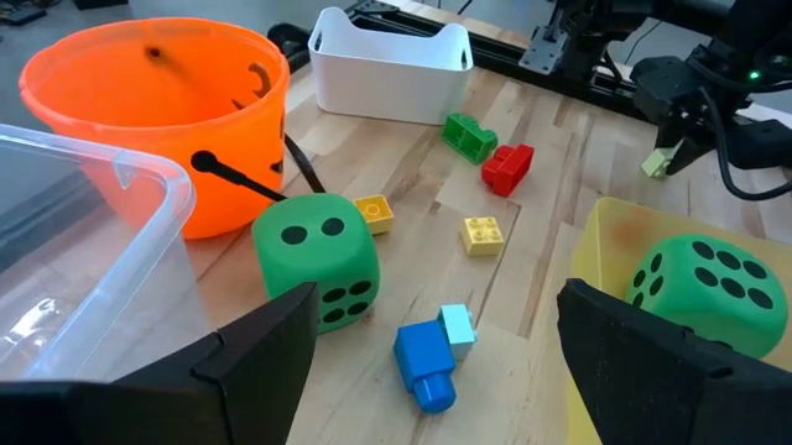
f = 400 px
Operator: Up or down from the gripper's aim in the wrist cam: how far to the blue brick? Answer in inches.
Robot: down: 4.9 inches
Operator: Please say whether the green die at (312,235) lies to the right of the robot's hand.
Robot: nope
Operator: In the approach direction, what's the distance between the fingertips and the blue brick? Answer in inches.
Robot: 5.5 inches
Operator: In the approach direction, what's the distance between the fingertips and the green die at (312,235)? Answer in inches.
Robot: 6.4 inches
